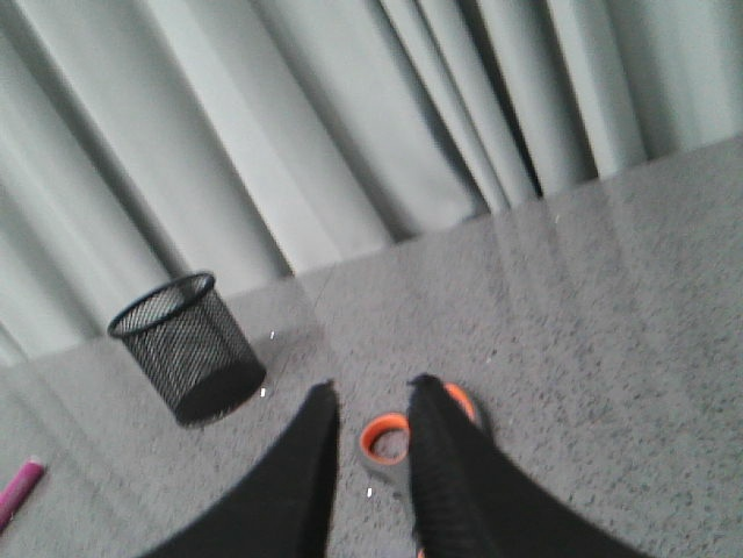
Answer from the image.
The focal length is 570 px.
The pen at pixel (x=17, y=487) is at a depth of 461mm.
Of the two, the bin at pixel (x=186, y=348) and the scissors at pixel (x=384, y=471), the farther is the bin.
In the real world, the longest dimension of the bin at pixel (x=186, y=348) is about 124mm.
